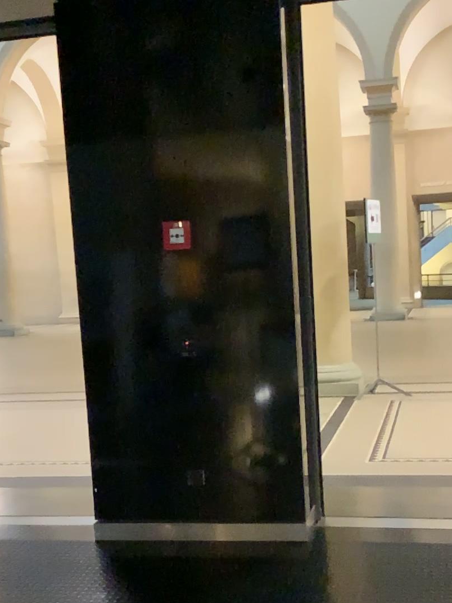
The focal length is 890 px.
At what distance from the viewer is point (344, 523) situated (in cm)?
464

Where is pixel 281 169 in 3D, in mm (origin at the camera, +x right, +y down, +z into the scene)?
(249, -590, 4053)

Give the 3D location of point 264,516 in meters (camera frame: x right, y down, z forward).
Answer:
(0.19, 1.08, 4.45)

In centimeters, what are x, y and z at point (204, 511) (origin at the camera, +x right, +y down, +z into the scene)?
(-11, 107, 454)

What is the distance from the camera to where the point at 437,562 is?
12.4ft

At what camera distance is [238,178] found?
412 centimetres

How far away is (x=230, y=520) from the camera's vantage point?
450 cm

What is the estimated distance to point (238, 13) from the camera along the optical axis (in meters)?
4.06

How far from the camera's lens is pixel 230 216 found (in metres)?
4.16

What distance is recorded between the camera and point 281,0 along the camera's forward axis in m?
4.04

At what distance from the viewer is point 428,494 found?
4.76 meters

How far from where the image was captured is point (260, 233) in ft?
13.6
